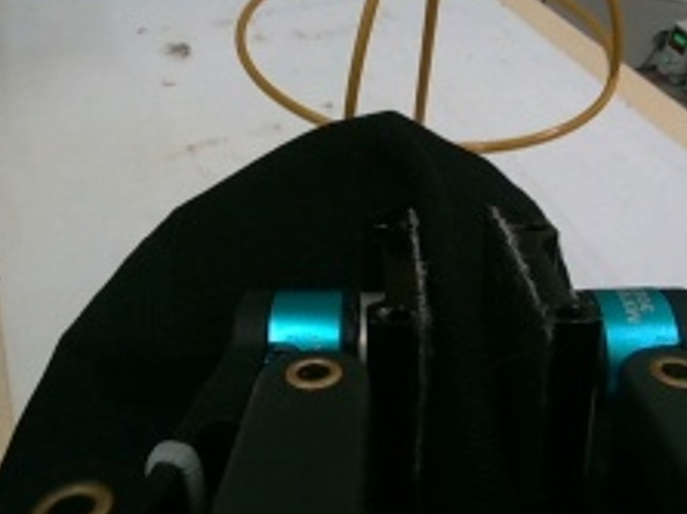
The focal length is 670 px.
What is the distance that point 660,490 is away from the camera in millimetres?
60

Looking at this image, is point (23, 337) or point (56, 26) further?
point (56, 26)

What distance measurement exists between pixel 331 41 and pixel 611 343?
0.585 meters

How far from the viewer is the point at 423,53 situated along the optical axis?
0.284 meters

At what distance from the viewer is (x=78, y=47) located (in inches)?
23.76

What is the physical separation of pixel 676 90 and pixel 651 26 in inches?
16.53

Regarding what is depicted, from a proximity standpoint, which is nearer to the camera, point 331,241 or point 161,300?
point 331,241

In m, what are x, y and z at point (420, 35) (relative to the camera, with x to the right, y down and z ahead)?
(0.075, -0.214, 0.635)

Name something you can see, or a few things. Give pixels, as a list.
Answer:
- black cloth [349,189]

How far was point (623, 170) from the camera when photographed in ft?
1.640

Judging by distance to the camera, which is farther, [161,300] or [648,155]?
[648,155]

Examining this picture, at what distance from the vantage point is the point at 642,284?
0.420 metres

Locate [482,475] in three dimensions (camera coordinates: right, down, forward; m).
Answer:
(0.018, 0.028, 0.086)

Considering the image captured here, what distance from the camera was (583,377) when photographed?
0.253 ft

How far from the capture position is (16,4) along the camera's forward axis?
655 mm

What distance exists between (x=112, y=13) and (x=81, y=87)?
0.131 m

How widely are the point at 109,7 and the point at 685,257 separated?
22.17 inches

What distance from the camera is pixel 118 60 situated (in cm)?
58.8
